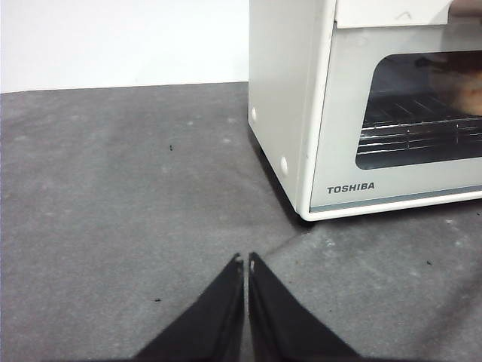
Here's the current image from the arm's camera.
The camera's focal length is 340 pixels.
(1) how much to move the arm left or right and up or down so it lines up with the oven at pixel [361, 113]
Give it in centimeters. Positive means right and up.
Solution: [8.2, 3.2]
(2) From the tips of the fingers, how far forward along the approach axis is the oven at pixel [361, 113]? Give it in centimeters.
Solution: 13.0
